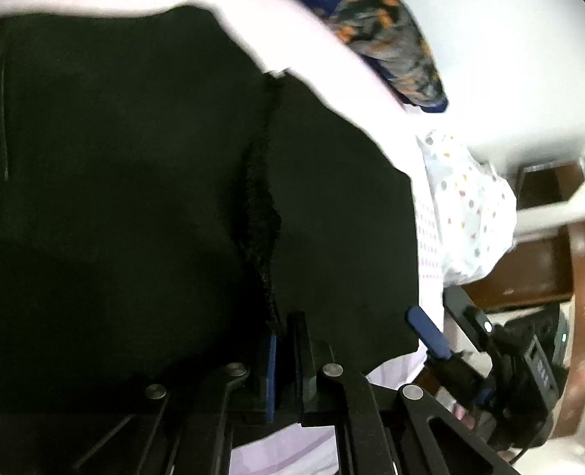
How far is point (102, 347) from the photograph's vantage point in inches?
2.76

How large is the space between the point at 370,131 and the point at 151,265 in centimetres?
31.9

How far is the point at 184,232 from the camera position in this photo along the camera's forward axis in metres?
0.103

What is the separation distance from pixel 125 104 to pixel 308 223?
0.119m

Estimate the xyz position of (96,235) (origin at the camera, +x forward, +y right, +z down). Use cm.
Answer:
(7.7, -7.2, -0.2)

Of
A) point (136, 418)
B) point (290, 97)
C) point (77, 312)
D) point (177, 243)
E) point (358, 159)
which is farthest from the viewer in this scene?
point (358, 159)

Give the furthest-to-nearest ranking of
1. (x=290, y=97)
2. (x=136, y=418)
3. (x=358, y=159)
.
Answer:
(x=358, y=159) → (x=290, y=97) → (x=136, y=418)

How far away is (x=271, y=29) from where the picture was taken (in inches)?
8.00

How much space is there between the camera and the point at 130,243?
0.086 metres

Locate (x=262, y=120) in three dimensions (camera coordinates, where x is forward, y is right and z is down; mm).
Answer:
(143, -17, -70)

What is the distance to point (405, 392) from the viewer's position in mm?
63

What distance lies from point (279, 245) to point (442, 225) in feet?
2.444

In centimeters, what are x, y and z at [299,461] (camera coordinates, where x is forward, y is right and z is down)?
(14.0, 0.7, 16.6)

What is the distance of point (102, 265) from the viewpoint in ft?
0.252

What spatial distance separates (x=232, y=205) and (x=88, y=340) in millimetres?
88

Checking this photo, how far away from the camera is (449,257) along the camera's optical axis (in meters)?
0.717

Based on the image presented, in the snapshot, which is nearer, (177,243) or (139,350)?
(139,350)

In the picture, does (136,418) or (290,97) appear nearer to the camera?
(136,418)

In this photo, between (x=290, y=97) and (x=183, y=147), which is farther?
(x=290, y=97)

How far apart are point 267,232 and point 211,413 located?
0.293 ft

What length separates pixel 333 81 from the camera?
0.888ft

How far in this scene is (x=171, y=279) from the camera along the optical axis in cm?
9.6

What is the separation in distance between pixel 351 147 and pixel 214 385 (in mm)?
198
